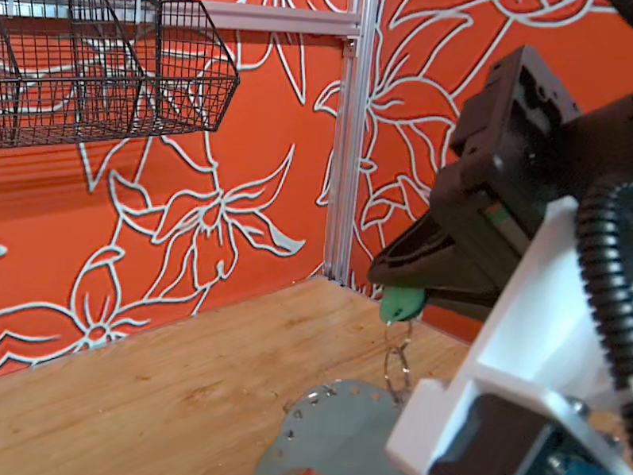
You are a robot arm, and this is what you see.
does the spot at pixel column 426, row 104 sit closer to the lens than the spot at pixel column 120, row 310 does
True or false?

false

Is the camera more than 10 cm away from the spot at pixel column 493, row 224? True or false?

true

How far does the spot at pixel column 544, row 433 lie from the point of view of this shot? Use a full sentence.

In this image, the depth of the spot at pixel column 544, row 433 is roughly 14.6 cm.

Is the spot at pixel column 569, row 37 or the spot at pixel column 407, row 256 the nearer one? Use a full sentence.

In the depth comparison of the spot at pixel column 569, row 37 and the spot at pixel column 407, row 256, the closer one is the spot at pixel column 407, row 256.

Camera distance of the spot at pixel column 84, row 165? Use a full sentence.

The scene depth at the spot at pixel column 84, row 165 is 61.5 cm.

